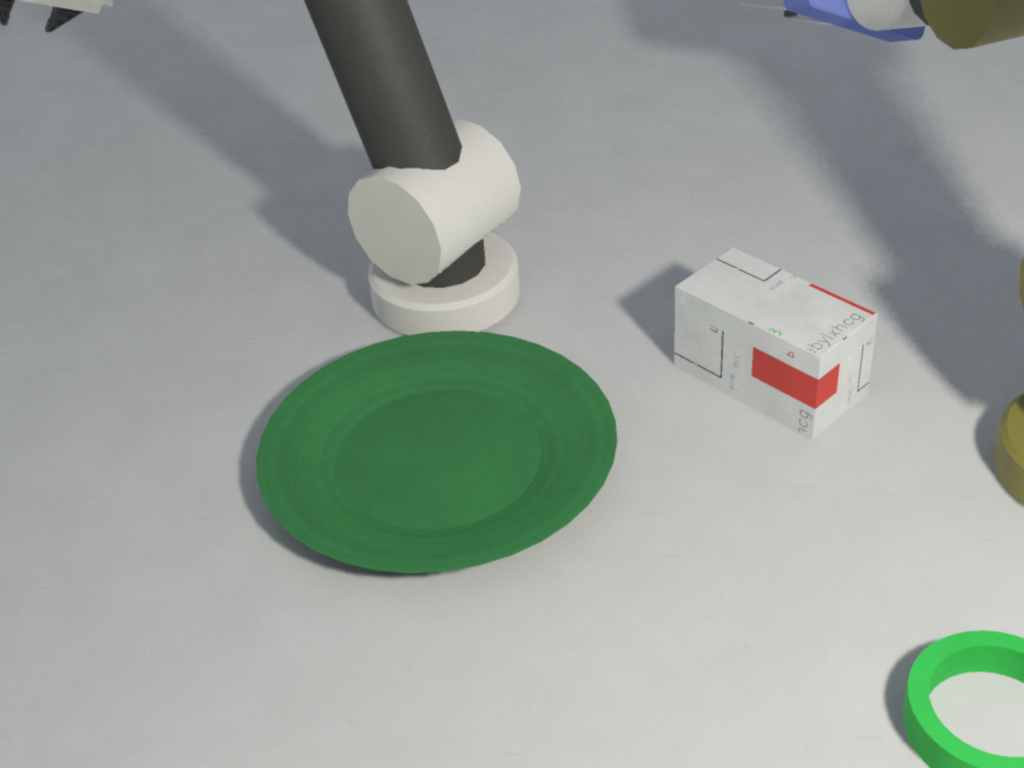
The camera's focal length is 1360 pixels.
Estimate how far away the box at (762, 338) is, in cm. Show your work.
Real size: about 15.2 cm
Edges: (675, 298), (867, 386)
Apparent size = sqrt((867 - 675)^2 + (386 - 298)^2) = 211 px
Distance = focal length * real size / apparent size = 1360 * 15.2 / 211 = 98.0 cm
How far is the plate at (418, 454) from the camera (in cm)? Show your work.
Real size: about 25.4 cm
Edges: (257, 480), (615, 423)
Apparent size = sqrt((615 - 257)^2 + (480 - 423)^2) = 363 px
Distance = focal length * real size / apparent size = 1360 * 25.4 / 363 = 95.2 cm
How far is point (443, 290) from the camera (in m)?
1.077
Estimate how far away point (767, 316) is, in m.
0.955
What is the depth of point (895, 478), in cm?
92.8
